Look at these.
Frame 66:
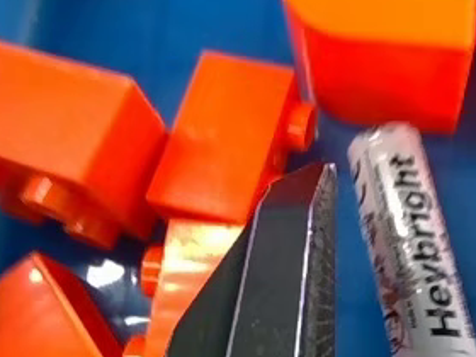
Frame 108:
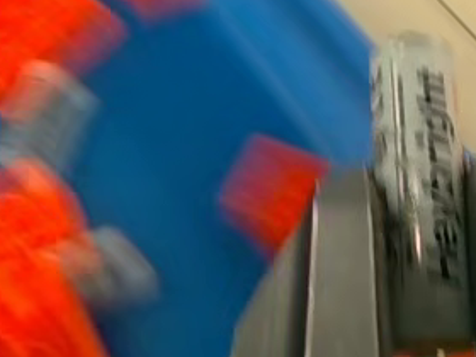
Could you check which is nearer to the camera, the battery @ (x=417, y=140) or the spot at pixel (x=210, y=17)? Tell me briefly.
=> That's the battery @ (x=417, y=140).
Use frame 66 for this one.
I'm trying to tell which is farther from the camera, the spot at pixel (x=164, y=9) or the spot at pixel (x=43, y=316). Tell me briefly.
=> the spot at pixel (x=164, y=9)
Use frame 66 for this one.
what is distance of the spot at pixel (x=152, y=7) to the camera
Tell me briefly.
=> 17.3 centimeters.
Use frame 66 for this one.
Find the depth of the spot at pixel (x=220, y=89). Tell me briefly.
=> About 13.8 centimeters.
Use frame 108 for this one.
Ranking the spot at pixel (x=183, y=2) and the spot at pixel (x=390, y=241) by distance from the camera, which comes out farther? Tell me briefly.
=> The more distant is the spot at pixel (x=183, y=2).
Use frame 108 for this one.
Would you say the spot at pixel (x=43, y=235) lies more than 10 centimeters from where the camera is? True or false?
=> True
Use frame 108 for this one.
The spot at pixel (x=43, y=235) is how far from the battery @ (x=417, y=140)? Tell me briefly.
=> They're about 15.5 centimeters apart.
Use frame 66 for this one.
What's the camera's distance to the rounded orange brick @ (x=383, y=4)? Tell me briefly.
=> 12.1 centimeters or so.
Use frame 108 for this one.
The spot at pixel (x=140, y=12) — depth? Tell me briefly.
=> That's 27.2 centimeters.
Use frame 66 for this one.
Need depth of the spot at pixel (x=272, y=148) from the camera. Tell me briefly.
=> The spot at pixel (x=272, y=148) sits about 13.3 centimeters away.
